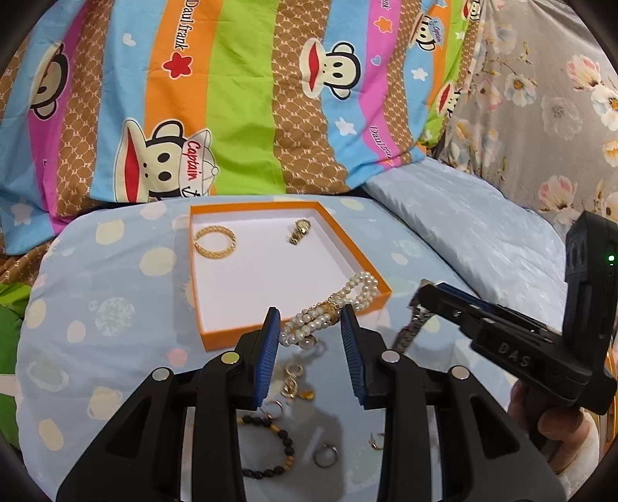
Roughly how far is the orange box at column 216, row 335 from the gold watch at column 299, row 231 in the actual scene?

About 21.1 centimetres apart.

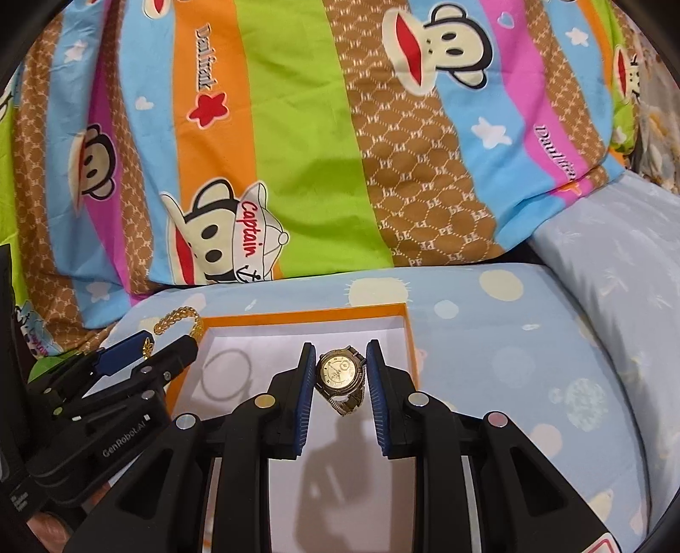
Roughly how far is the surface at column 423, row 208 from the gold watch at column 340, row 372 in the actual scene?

About 26.6 centimetres apart.

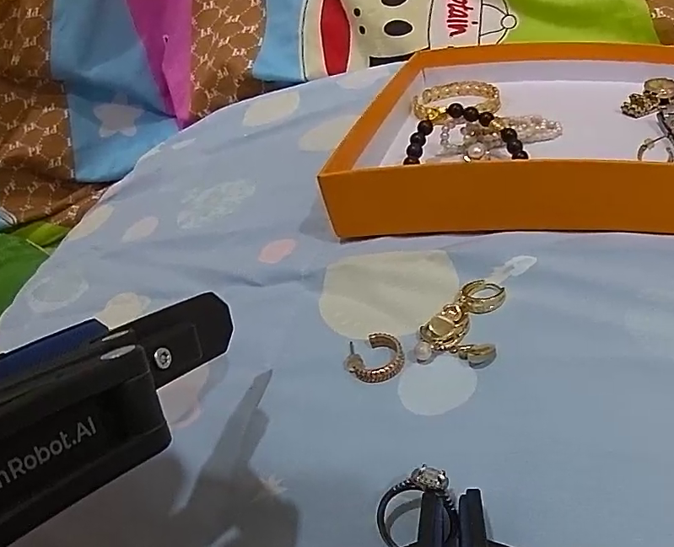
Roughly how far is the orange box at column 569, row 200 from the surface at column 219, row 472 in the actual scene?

About 15.8 centimetres apart.

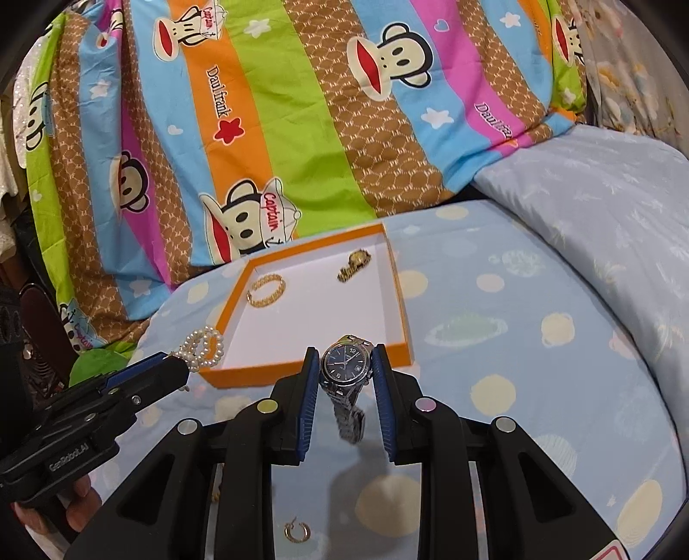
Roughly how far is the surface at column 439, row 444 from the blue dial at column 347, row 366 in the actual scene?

About 6.2 centimetres apart.

